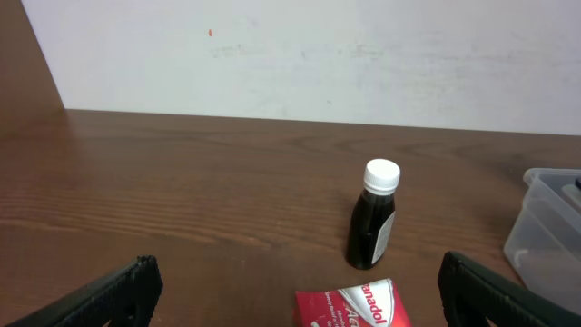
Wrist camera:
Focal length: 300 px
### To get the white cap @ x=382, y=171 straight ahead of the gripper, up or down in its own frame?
Down

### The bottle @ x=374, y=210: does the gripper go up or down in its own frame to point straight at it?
Down

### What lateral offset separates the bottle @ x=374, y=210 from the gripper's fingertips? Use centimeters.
Right 7.4 cm

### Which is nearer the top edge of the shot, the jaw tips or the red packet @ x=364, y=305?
The jaw tips

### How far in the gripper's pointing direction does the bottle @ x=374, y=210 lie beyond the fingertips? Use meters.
0.151 m

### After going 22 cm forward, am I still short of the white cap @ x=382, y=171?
Nope

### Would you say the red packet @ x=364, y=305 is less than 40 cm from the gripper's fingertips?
Yep

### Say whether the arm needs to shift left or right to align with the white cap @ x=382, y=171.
Right

